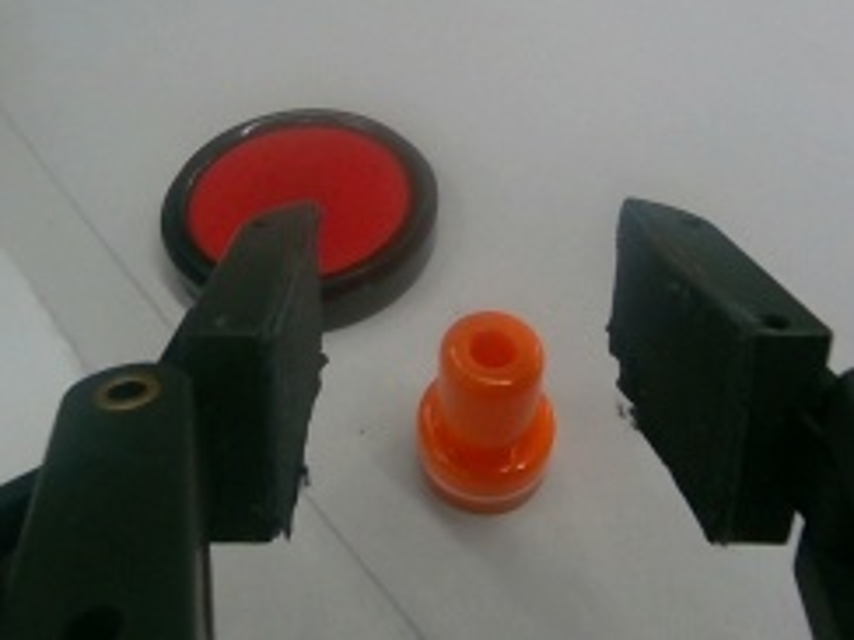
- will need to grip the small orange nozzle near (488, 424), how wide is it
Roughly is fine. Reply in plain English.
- Just about 1 inch.
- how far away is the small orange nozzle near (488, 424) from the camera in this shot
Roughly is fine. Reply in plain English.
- I'd say 5 inches.
